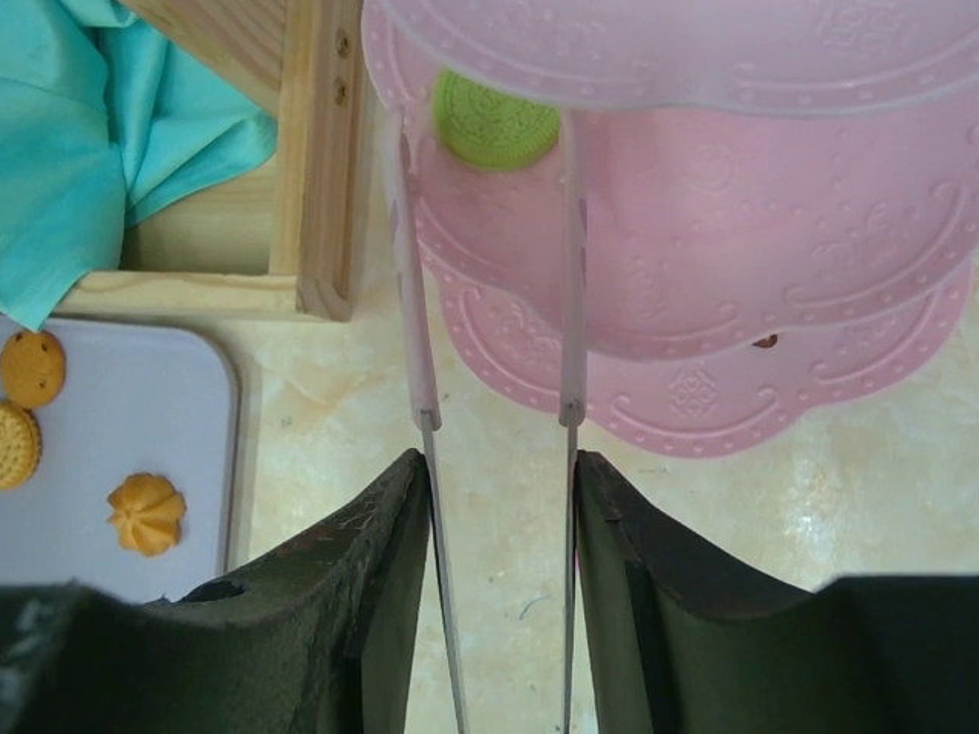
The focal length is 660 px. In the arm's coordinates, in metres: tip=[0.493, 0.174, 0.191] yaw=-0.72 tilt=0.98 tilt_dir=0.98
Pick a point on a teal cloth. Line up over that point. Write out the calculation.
Teal cloth: pixel (57, 123)
Where the gripper would land: (581, 448)
Gap right in the image ≈ -0.238 m
Gap up in the image ≈ 0.152 m
Image right, in the arm's axes = (cos(yaw), sin(yaw)) = (cos(-0.72), sin(-0.72)) = (0.752, -0.659)
Image up, in the arm's axes = (-sin(yaw), cos(yaw)) = (0.659, 0.752)
Move = gap right × image right + gap up × image up = -0.238 × (0.752, -0.659) + 0.152 × (0.659, 0.752) = (-0.079, 0.271) m
New position = tip + move = (0.493, 0.174) + (-0.079, 0.271) = (0.414, 0.445) m
Distance to move = √((-0.079)² + 0.271²) = 0.282 m
Already lined up (within 0.02 m)? 0.282 ≥ 0.02, so no
